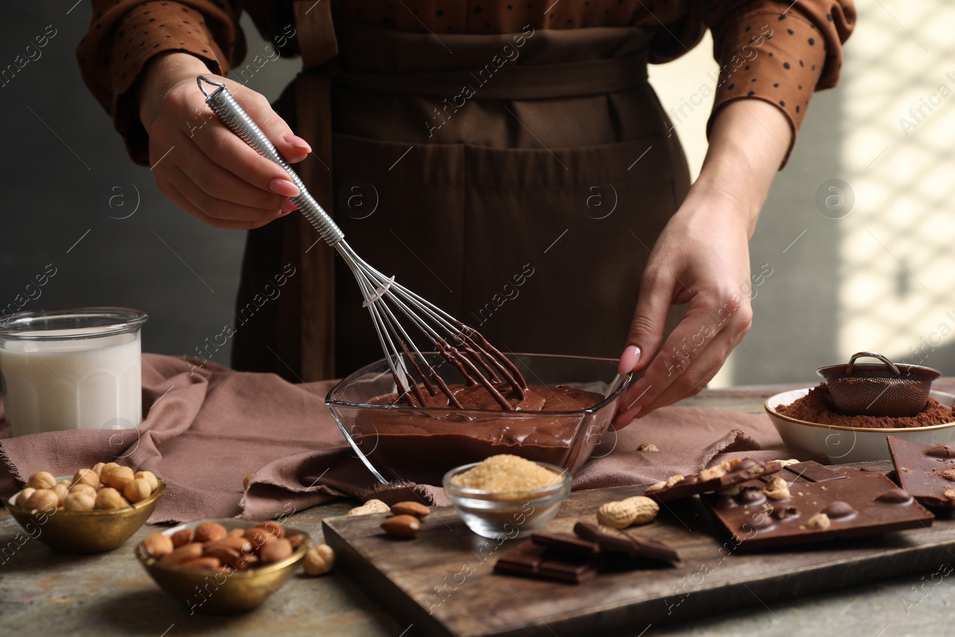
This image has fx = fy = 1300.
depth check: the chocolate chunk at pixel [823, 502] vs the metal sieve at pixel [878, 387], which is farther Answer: metal sieve
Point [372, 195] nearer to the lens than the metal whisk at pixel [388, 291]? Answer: Nope.
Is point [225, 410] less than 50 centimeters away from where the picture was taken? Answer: Nope.
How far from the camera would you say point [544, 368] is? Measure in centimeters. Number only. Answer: 81.3
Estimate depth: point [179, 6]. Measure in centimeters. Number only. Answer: 83.8
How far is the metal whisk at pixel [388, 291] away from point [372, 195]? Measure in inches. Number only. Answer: 8.3
